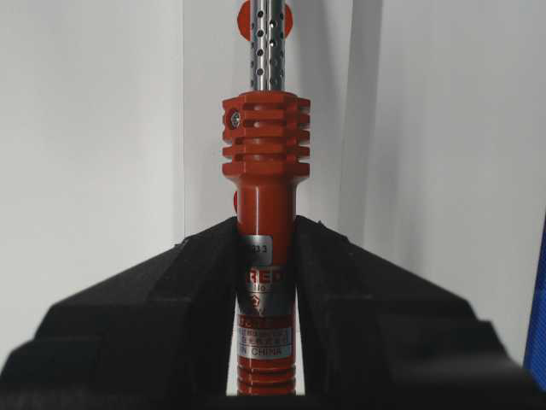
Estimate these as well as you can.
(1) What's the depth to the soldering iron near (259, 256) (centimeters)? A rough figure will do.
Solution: ~15 cm
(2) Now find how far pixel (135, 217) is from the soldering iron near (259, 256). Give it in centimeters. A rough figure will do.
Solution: ~9 cm
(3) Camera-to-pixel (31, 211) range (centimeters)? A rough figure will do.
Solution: ~22 cm
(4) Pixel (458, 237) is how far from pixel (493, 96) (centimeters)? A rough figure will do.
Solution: ~6 cm
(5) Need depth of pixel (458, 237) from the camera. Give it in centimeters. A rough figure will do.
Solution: ~22 cm
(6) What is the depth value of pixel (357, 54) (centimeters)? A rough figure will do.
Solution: ~20 cm
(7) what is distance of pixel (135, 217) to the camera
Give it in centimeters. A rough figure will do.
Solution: ~22 cm
